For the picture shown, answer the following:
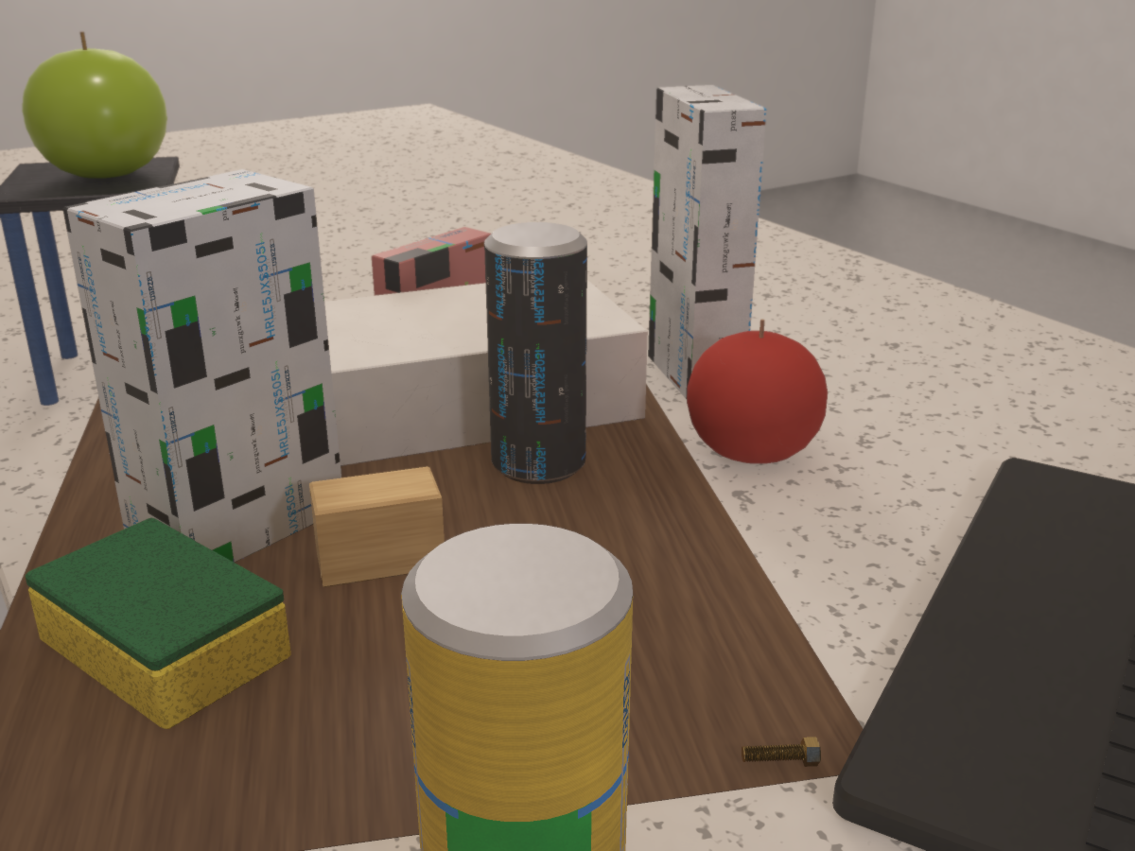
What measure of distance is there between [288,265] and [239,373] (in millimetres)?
55

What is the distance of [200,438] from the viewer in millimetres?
527

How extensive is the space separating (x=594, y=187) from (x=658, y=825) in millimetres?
904

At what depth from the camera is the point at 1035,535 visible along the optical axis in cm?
56.4

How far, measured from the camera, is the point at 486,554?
0.341 metres

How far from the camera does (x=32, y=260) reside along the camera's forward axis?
3.274 ft

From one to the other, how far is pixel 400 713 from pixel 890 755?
0.619ft

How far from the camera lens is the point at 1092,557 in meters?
0.546

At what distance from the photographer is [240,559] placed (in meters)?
0.566

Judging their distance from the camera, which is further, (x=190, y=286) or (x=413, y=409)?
(x=413, y=409)

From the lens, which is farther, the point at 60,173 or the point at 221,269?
the point at 60,173

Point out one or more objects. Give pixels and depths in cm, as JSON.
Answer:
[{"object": "block", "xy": [375, 524], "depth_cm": 53.6}]

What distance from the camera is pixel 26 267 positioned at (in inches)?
27.23

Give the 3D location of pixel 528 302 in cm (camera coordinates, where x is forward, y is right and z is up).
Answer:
(58.5, -2.0, 6.2)

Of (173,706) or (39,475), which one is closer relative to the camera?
(173,706)

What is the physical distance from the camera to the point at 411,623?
1.044 feet

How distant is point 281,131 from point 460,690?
51.05 inches

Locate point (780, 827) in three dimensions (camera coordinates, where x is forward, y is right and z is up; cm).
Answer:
(40.9, 7.5, -14.1)
